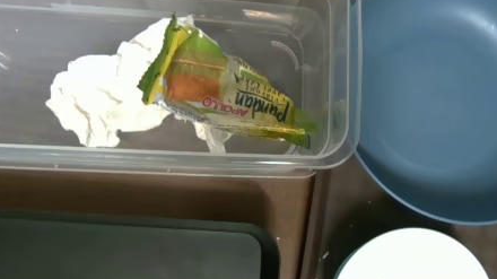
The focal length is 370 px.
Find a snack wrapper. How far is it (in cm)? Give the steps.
Location: (201, 81)
Edges: (157, 59), (309, 134)
Size in the image = √((309 − 157)² + (134 − 59)²) = 169 px
Actual size ≈ 10.9 cm
Depth = focal length × actual size / size in the image = 370 × 10.9 / 169 = 23.9 cm
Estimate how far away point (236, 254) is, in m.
0.289
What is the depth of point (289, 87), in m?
0.301
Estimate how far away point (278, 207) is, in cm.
29.5
